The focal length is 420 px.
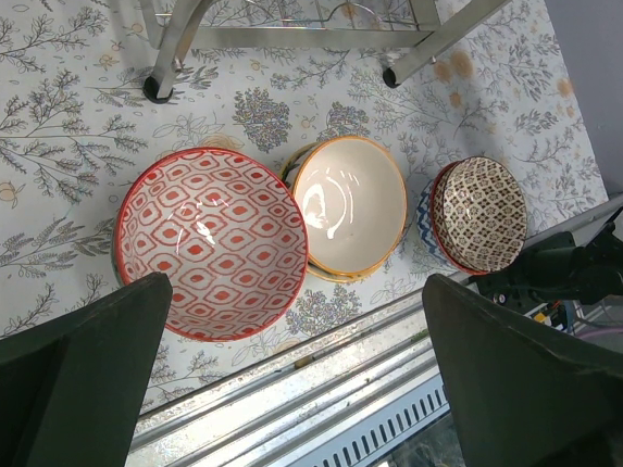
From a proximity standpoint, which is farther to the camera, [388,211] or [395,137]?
[395,137]

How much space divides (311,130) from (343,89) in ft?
0.22

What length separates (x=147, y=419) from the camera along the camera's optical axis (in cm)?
31.4

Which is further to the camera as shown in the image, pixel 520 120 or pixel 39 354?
pixel 520 120

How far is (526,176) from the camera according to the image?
576 mm

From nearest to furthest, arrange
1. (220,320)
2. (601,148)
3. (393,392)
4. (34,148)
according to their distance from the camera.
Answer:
(220,320), (34,148), (393,392), (601,148)

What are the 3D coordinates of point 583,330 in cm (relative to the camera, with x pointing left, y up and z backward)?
(-38.2, -13.7, -59.4)

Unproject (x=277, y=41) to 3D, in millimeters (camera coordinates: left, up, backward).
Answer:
(28, 162, -353)

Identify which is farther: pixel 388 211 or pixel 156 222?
pixel 388 211

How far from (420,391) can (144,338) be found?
37.3 cm

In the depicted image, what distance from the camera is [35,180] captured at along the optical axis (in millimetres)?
302

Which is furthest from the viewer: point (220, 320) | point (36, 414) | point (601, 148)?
point (601, 148)

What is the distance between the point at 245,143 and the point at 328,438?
0.911 ft

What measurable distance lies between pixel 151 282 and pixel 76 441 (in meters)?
0.05

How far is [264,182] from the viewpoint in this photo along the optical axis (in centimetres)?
28.2

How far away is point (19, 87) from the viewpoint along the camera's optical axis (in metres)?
0.30

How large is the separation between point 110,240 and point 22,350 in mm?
260

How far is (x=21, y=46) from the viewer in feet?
1.02

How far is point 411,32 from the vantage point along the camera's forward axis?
398 millimetres

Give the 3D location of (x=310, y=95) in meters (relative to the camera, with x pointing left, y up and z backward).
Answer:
(0.001, 0.140, -0.426)

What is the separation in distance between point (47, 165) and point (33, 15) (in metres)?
0.12

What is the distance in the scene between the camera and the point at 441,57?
52.9 cm

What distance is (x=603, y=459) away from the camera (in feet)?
0.22
